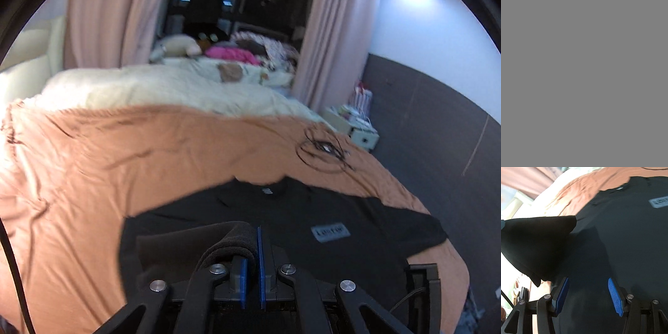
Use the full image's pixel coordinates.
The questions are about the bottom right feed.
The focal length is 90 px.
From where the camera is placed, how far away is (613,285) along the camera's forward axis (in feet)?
0.30

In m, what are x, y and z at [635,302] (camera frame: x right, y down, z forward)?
(0.043, 0.043, 0.060)

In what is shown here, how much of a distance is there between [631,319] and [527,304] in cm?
8.5

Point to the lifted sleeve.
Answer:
(535,244)

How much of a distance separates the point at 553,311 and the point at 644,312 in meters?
0.07

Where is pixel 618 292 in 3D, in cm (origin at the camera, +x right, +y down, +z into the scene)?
(3.2, 4.0, 7.7)

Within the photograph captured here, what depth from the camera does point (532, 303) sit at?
2.48 inches

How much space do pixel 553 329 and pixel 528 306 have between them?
0.108 ft

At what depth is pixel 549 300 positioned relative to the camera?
0.07 meters

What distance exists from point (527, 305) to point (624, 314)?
0.08m

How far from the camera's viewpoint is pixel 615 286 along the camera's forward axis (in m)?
0.09

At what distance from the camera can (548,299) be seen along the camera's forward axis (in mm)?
67

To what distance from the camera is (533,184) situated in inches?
37.92

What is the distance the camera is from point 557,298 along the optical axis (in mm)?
69

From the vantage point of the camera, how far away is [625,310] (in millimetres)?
59
